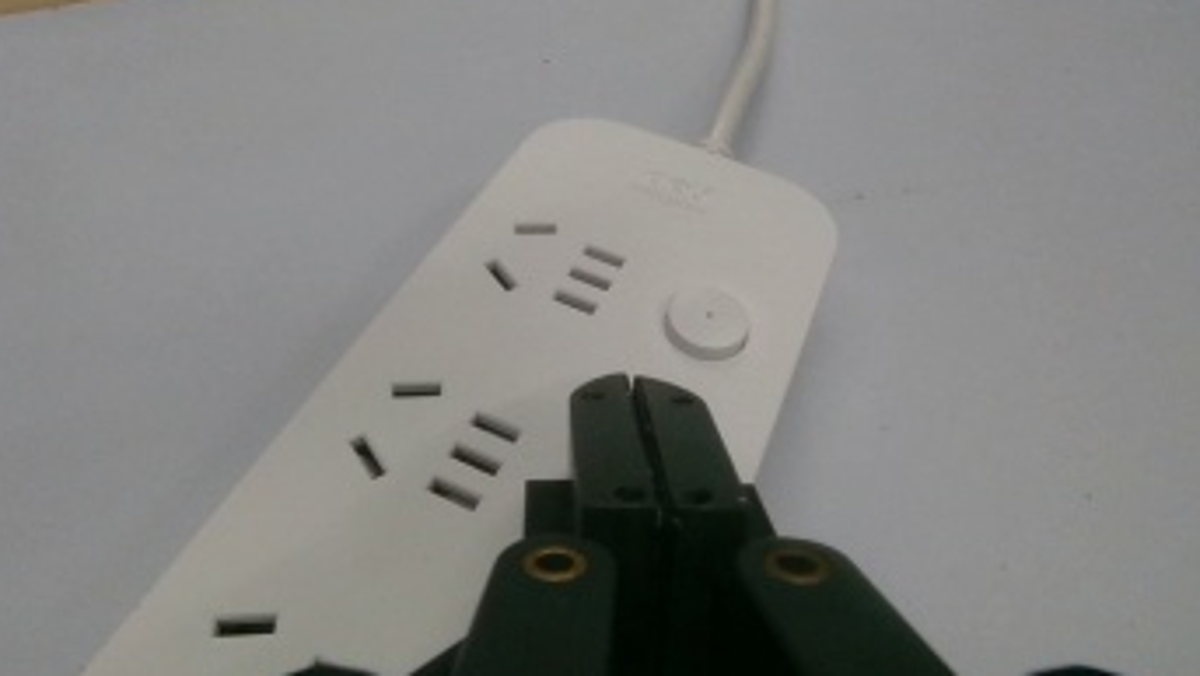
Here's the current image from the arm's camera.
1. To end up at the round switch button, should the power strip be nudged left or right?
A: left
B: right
B
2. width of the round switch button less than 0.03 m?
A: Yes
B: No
A
